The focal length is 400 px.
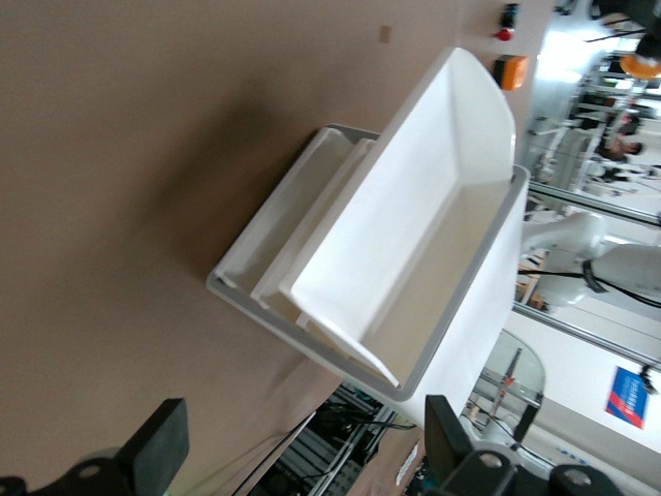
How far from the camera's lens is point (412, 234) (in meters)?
0.42

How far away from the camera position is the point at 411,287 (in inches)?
16.64

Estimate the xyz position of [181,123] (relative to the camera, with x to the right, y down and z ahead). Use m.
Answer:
(-0.151, -0.128, 0.394)

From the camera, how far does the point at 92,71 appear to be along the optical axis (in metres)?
0.32

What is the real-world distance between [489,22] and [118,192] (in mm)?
909

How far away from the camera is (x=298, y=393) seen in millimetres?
800

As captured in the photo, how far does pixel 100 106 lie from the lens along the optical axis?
1.085 feet

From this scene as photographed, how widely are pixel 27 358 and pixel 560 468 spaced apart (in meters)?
0.42

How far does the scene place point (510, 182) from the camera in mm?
435

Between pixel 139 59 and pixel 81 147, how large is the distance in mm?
91

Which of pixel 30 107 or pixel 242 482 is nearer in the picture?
pixel 30 107

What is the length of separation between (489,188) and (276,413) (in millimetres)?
561

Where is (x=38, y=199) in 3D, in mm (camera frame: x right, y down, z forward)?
(-236, -42, 318)

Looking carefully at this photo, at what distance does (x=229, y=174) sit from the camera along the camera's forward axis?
0.47 metres

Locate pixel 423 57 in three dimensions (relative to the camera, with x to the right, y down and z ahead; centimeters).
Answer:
(16.5, -35.8, 73.0)

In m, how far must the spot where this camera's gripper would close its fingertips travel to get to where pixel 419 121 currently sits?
0.26

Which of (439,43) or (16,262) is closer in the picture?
(16,262)

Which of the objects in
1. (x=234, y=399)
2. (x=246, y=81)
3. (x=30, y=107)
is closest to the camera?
(x=30, y=107)

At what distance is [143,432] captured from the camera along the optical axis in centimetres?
12.3

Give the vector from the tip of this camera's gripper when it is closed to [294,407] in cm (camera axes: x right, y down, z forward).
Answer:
(-6.9, 25.2, 64.5)

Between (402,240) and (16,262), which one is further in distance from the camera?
(402,240)

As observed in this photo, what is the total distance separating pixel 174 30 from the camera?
0.36 metres

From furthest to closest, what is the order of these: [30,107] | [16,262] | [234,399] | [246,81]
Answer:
[234,399] > [246,81] > [16,262] > [30,107]

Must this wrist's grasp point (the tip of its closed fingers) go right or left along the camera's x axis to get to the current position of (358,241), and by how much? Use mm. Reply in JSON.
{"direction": "right", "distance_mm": 31}

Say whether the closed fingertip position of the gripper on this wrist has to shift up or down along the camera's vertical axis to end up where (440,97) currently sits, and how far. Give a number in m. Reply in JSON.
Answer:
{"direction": "up", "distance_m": 0.201}

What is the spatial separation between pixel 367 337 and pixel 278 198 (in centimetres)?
22.1

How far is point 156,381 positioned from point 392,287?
0.31 m
